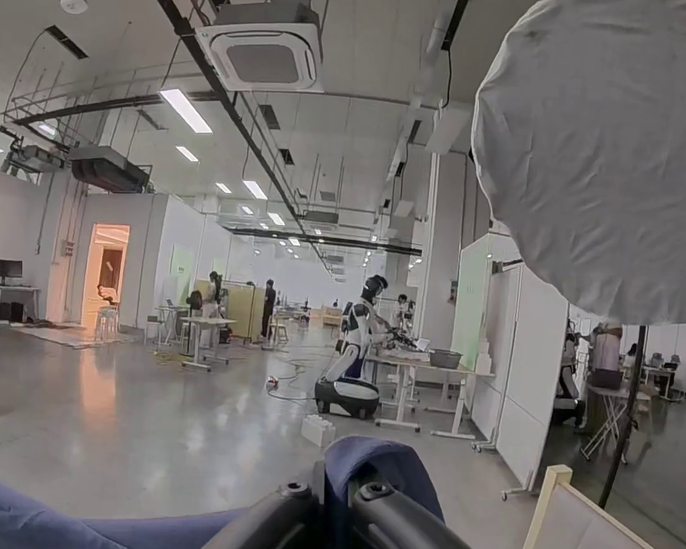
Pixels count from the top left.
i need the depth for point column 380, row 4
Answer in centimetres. 385.3 cm
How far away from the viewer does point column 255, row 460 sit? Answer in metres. 2.377 m
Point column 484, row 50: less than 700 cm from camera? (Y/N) Y
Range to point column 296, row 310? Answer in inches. 273.4 in
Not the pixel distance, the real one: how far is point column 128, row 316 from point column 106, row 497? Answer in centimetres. 565.9 cm
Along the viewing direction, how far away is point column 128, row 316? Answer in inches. 246.6 in
